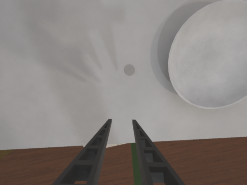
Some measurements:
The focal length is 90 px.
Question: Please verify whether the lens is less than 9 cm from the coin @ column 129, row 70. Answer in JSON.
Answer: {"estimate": false}

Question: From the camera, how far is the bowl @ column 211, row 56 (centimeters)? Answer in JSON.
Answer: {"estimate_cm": 18.7}

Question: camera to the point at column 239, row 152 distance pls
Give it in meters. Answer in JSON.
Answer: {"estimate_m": 1.093}

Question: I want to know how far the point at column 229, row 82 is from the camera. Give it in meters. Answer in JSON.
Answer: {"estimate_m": 0.188}

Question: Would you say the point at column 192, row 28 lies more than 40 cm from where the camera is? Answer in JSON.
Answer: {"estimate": false}

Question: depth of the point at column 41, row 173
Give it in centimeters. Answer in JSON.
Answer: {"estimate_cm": 119.0}

